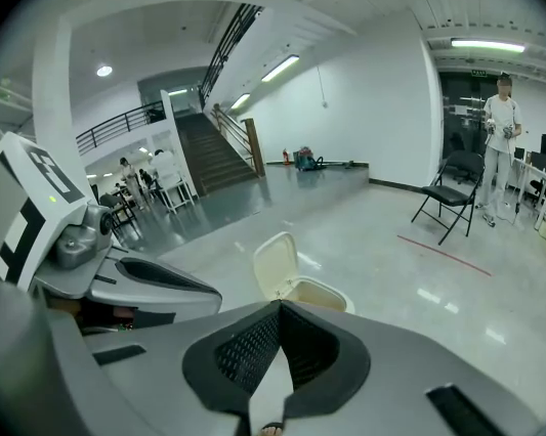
Measured from the camera, the bin at (312, 294) is 0.57 m away.
The real-world distance between the spot at (180, 178) and the bin at (312, 294) is approximately 2.65 m.
The estimated depth of the spot at (397, 210) from the camera is 1.52 m.
Comparing the spot at (250, 200) with the spot at (415, 217), the object at greater depth is the spot at (250, 200).
The spot at (185, 211) is at a depth of 2.18 m.
